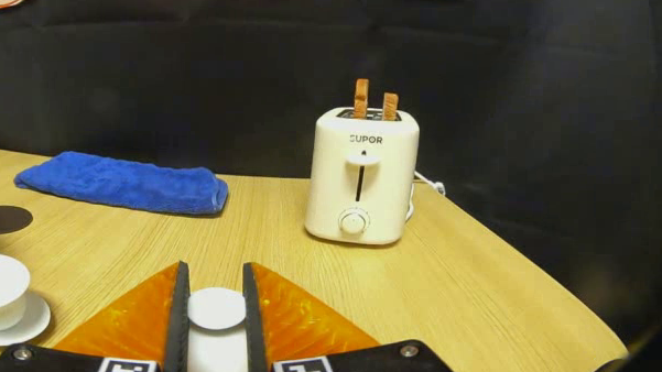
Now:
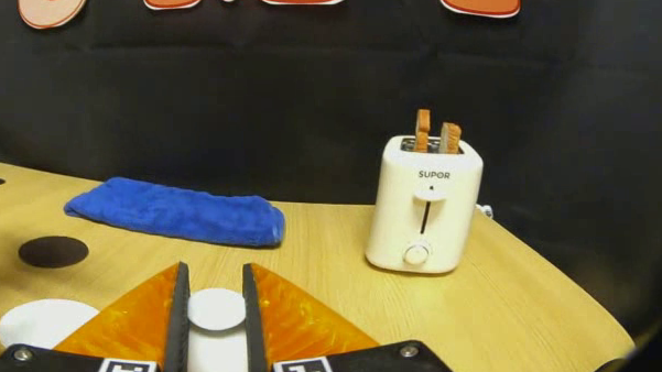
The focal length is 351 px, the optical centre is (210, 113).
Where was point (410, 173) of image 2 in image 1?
[342, 137]
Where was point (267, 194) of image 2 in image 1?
[213, 167]
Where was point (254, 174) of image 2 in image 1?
[202, 147]
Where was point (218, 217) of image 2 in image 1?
[161, 186]
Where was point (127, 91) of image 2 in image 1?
[76, 67]
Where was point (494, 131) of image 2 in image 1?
[442, 106]
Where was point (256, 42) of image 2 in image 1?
[201, 16]
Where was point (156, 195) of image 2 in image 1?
[103, 167]
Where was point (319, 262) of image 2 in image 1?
[261, 233]
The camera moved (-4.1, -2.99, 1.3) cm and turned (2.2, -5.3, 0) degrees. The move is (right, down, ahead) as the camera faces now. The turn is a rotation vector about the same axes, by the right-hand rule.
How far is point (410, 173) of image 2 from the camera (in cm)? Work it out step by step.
Same point in image 1: (342, 137)
Lens distortion: too large to triangulate
Depth ≈ 33.7 cm
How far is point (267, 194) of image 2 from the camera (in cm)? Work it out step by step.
Same point in image 1: (213, 167)
Lens distortion: too large to triangulate
Depth ≈ 63.0 cm
